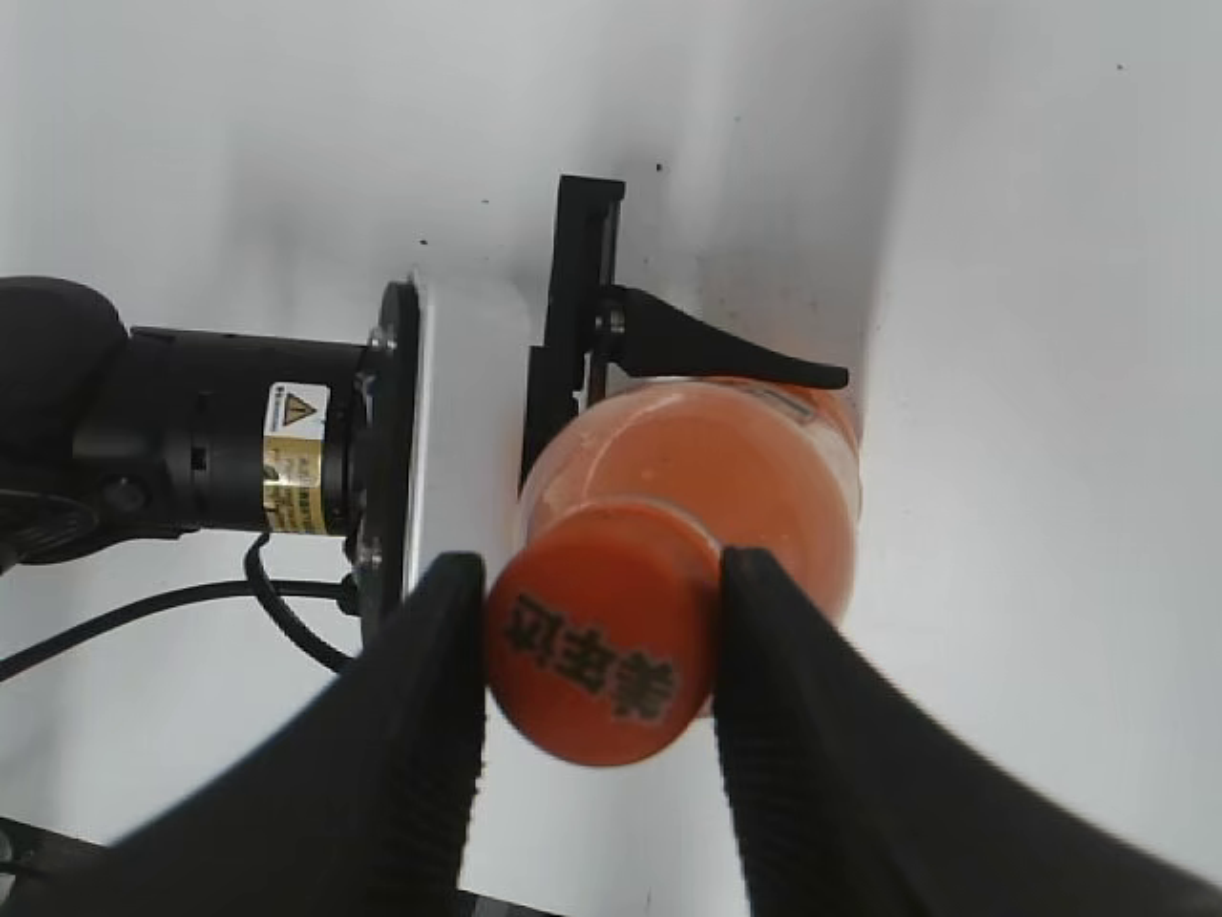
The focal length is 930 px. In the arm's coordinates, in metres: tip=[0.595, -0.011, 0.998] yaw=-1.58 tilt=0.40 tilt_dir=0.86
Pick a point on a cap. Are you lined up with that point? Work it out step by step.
Cap: at (602, 656)
Spot straight below the gripper: (606, 621)
Error right in the picture ≈ 0.004 m
Error up in the picture ≈ 0.001 m
Picture right, in the arm's axes = (cos(yaw), sin(yaw)) = (cos(-1.58), sin(-1.58)) = (-0.009, -1.000)
Picture up, in the arm's axes = (-sin(yaw), cos(yaw)) = (1.000, -0.009)
Move = error right · picture right + error up · picture up = 0.004 · (-0.009, -1.000) + 0.001 · (1.000, -0.009) = (0.001, -0.004) m
New position = tip + move = (0.595, -0.011) + (0.001, -0.004) = (0.596, -0.015) m
Length of the move = √(0.001² + (-0.004)²) = 0.004 m
Lined up (within 0.02 m)? 0.004 < 0.02, so yes
